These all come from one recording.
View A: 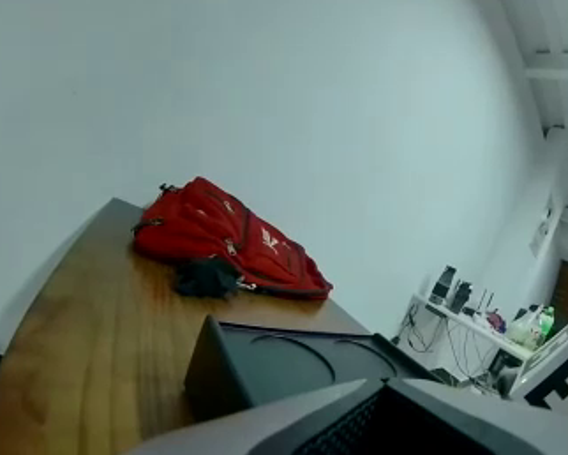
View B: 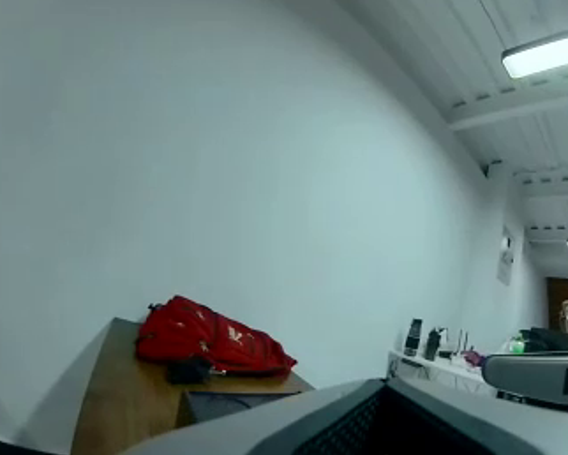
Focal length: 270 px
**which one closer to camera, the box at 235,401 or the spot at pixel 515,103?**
the box at 235,401

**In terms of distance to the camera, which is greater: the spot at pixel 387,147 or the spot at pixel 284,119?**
the spot at pixel 387,147

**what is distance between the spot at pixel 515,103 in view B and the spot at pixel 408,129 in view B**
93.3 centimeters

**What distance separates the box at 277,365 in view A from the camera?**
21.4 centimeters

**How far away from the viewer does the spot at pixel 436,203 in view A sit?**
131.7 centimeters

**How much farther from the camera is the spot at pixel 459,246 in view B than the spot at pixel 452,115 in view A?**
84.0 centimeters

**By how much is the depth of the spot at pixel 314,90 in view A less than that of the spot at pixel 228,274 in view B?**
24.2 centimeters

